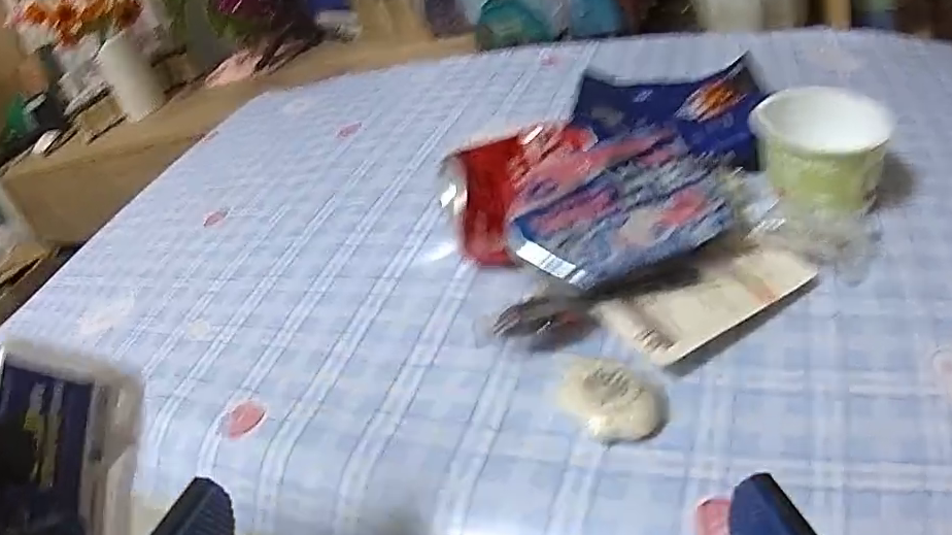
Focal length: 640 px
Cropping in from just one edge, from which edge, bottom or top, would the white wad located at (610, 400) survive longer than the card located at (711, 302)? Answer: top
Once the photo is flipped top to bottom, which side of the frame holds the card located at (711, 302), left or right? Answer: right
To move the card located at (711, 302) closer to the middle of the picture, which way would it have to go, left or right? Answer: left
